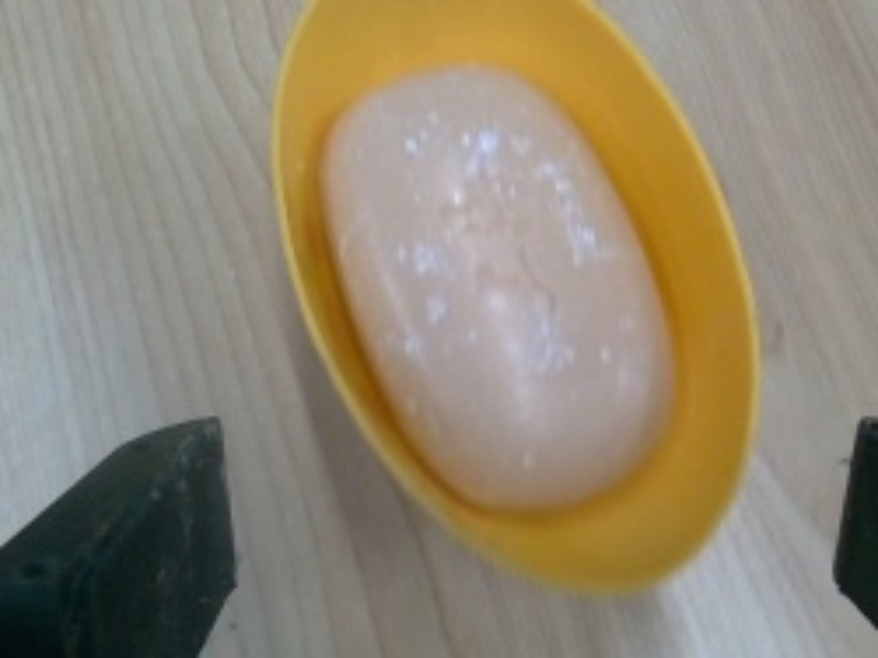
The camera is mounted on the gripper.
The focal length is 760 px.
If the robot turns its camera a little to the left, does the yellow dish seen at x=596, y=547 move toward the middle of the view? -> no
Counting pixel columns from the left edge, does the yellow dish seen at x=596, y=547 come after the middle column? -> yes
